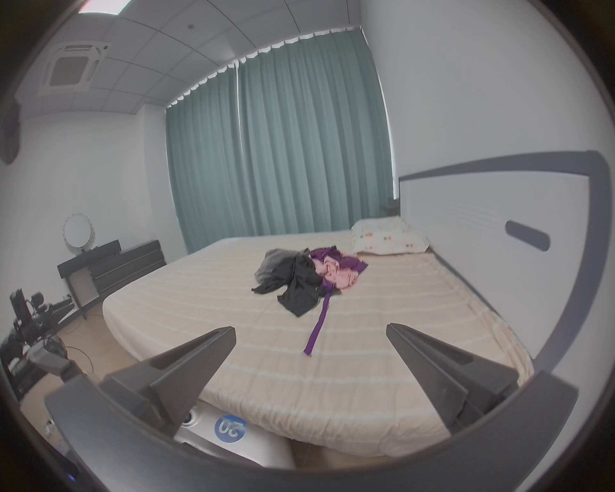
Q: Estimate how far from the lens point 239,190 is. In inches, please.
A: Roughly 79.7 inches from the viewpoint.
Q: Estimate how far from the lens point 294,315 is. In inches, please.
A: Roughly 20.6 inches from the viewpoint.
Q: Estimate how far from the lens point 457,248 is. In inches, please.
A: Roughly 20.7 inches from the viewpoint.
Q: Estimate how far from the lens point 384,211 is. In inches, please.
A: Roughly 67.1 inches from the viewpoint.
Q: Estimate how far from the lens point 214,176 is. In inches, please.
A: Roughly 80.6 inches from the viewpoint.
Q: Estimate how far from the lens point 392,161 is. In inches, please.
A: Roughly 58.9 inches from the viewpoint.
